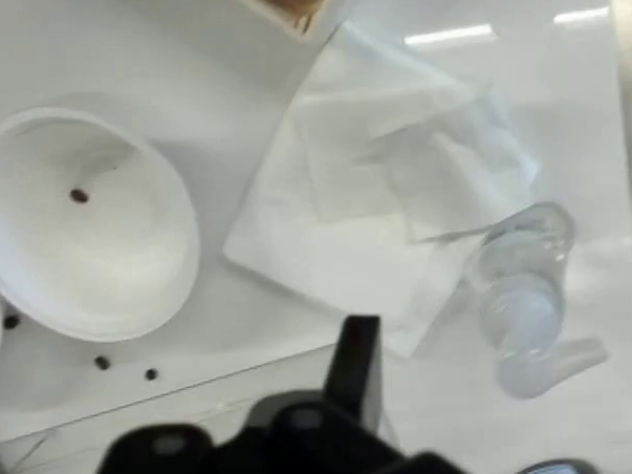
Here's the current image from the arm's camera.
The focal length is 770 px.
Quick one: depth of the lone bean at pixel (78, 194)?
57.4 cm
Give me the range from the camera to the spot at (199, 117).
53.5 cm
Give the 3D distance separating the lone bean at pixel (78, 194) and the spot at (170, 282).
8.9 cm
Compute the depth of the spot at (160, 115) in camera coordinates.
54.1 cm
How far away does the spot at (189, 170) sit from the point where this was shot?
54.8 cm
